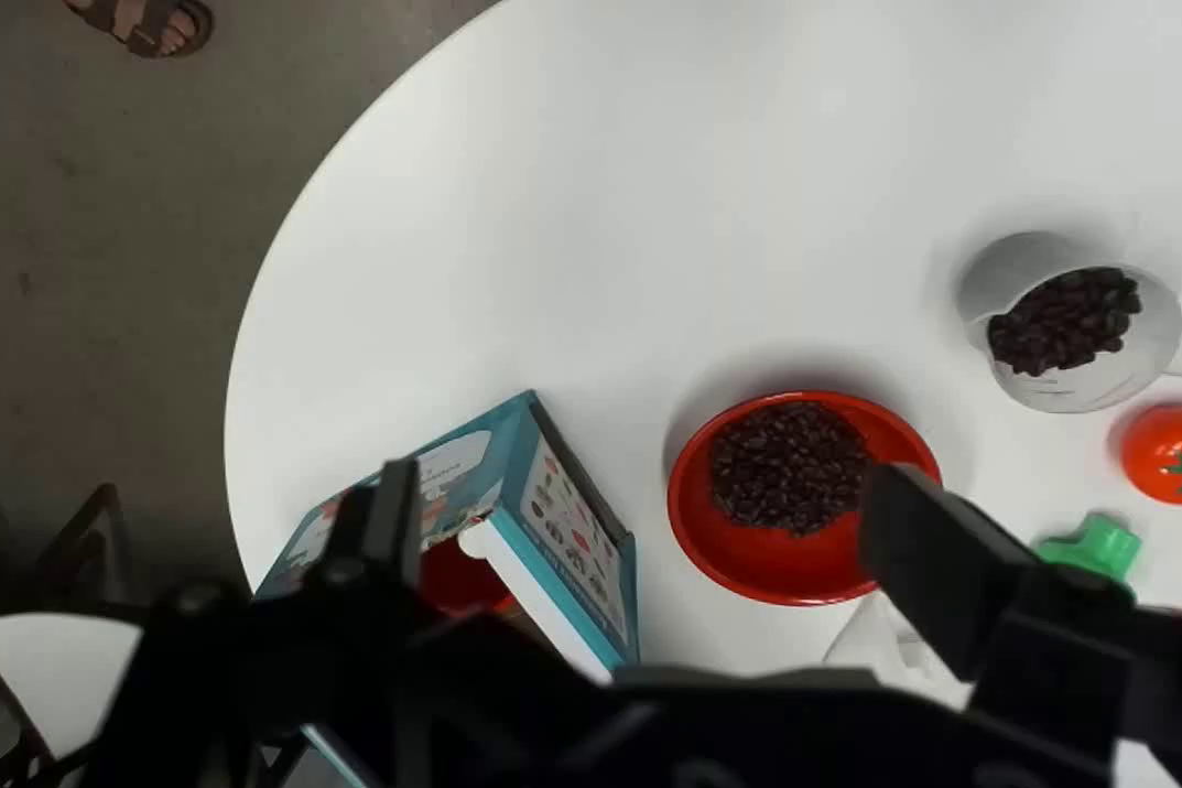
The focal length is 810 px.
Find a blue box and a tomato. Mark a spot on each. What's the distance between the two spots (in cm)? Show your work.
Blue box: at (573, 529), depth ≈ 51.8 cm
Tomato: at (1159, 454), depth ≈ 47.4 cm
Gap across the image ≈ 34.2 cm
Depth gap = 51.8 − 47.4 = 4.4 cm
Straight-line distance = √(gap across the image² + depth gap²) = √(34.2² + 4.4²) = 34.5 cm
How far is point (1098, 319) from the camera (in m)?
0.432
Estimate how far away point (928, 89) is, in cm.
45.4
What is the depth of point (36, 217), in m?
1.494
